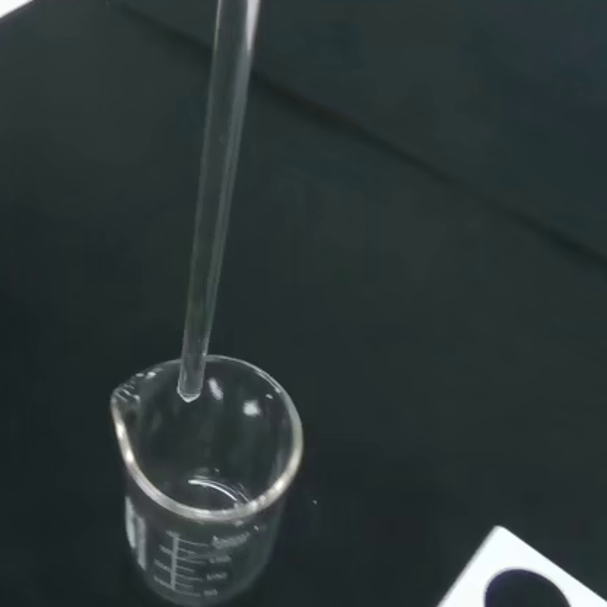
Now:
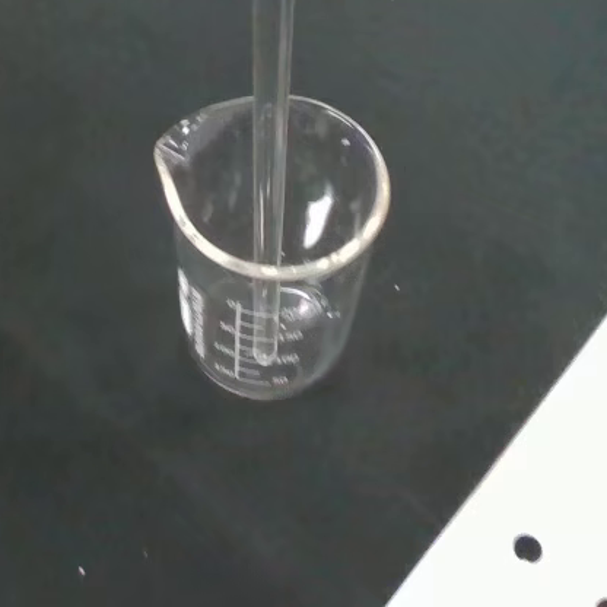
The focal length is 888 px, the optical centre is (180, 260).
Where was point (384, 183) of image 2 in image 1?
[296, 437]
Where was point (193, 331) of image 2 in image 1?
[136, 547]
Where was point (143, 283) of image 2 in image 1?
[94, 494]
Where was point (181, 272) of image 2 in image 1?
[128, 499]
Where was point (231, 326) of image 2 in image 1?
[169, 549]
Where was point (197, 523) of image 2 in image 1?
out of view
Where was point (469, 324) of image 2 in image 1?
[373, 540]
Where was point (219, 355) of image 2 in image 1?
[158, 570]
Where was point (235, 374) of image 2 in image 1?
[172, 586]
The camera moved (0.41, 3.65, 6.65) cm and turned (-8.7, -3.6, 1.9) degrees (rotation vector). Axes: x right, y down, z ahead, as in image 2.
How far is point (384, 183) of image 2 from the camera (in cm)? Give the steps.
In image 1: (296, 437)
Lens distortion: small
With the camera's turn undone = (296, 437) rotated by (8.7, 3.6, -1.9) degrees = (354, 296)
Parallax in y = 296 − 183 = 113 px
Pixels from centre = 296 − 260 = 36 px
Depth = (focal length × move down − pixels from centre × move ahead) ÷ parallax = (888 × 3.65 − 36 × 6.65) ÷ 113 = (3241.2 − 239.4) ÷ 113 = 3001.8 ÷ 113 = 26.6 cm
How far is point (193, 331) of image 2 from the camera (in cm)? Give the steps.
In image 1: (136, 547)
Lens distortion: small
With the camera's turn undone = (136, 547) rotated by (8.7, 3.6, -1.9) degrees = (200, 404)
Parallax in y = 404 − 331 = 73 px
Pixels from centre = 404 − 260 = 144 px
Depth = (focal length × move down − pixels from centre × move ahead) ÷ parallax = (888 × 3.65 − 144 × 6.65) ÷ 73 = (3241.2 − 957.6) ÷ 73 = 2283.6 ÷ 73 = 31.3 cm
